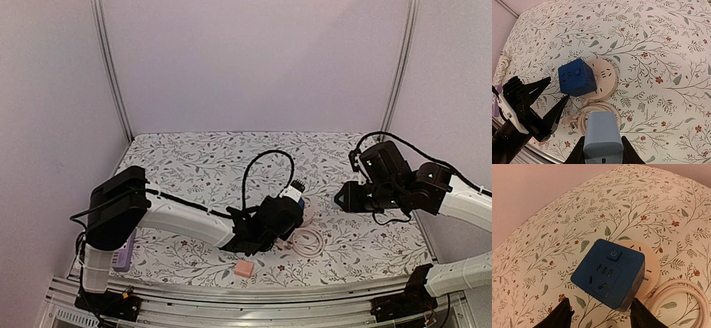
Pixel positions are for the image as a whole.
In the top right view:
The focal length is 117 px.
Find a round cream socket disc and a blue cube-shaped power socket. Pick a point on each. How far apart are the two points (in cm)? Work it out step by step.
Round cream socket disc: pixel (604, 82), depth ≈ 26.5 cm
Blue cube-shaped power socket: pixel (577, 81), depth ≈ 21.7 cm
Offset across the image ≈ 5.4 cm
Depth offset = 26.5 − 21.7 = 4.8 cm
Total distance = √(offset across the image² + depth offset²) = √(5.4² + 4.8²) = 7.2 cm
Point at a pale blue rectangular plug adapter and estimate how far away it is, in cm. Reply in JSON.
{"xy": [602, 135], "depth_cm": 7.3}
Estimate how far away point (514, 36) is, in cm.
53.3
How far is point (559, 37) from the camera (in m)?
0.390
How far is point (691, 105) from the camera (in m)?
0.219
